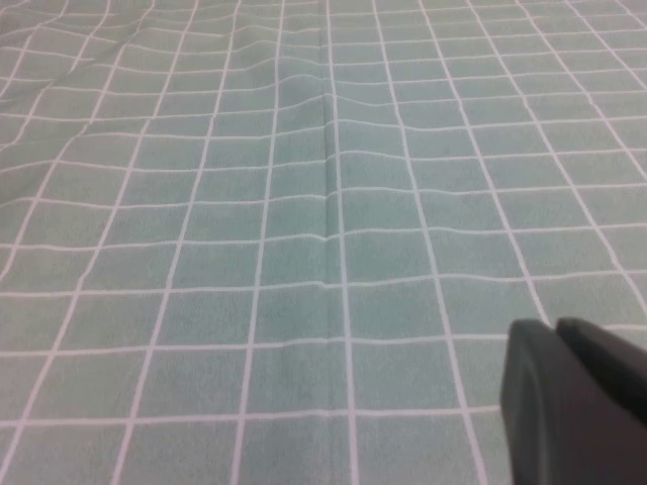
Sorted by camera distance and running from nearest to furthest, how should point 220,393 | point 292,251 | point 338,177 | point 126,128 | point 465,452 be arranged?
point 465,452 → point 220,393 → point 292,251 → point 338,177 → point 126,128

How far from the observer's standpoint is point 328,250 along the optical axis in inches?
13.26

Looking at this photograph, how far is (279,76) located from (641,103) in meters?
0.268

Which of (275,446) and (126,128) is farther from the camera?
(126,128)

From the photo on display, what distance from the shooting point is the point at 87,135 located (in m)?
0.446

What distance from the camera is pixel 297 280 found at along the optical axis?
0.321 m

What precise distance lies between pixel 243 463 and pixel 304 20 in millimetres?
447

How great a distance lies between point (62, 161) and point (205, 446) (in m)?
0.254

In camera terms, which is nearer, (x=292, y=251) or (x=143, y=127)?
(x=292, y=251)

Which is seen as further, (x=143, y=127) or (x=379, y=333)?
(x=143, y=127)

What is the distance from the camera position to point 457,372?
265 mm

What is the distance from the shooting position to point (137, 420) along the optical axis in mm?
261

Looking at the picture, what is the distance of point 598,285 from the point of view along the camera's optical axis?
29.9 centimetres

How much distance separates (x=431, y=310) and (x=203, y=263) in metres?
0.127

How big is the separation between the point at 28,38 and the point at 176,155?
271 mm

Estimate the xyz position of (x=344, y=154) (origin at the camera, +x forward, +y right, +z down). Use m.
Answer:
(0.404, 0.019, -0.063)

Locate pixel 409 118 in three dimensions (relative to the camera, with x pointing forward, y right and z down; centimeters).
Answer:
(43.7, 6.8, -9.4)

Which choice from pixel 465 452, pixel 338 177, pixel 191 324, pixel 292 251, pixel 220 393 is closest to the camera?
pixel 465 452

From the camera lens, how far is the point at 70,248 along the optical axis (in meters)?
0.355

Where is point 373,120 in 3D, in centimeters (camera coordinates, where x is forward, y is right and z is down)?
(43.6, 4.1, -9.2)

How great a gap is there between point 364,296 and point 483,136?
0.171m

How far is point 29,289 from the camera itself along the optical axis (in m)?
0.330

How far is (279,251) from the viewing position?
0.339 m
